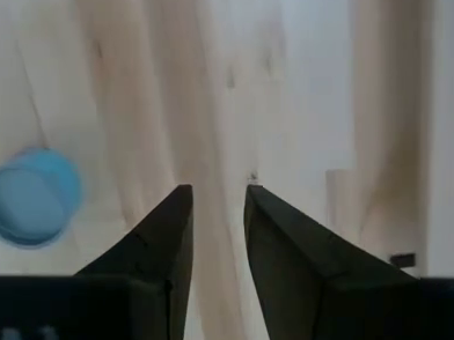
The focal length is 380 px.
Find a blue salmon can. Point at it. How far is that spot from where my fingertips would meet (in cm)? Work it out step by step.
Where the fingertips would meet: at (223, 203), depth ≈ 10.9 cm
Blue salmon can: at (29, 192), depth ≈ 25.8 cm
Forward = object depth - fingertip depth = 25.8 - 10.9 = 14.9 cm
Right of the fingertips ≈ -11.9 cm
Down from the fingertips ≈ 1.8 cm
Distance = √(forward² + right² + down²) = √(14.9² + (-11.9)² + 1.8²) = 19.2 cm
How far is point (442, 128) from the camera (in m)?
0.21
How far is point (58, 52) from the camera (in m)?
0.25
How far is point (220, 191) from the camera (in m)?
0.28
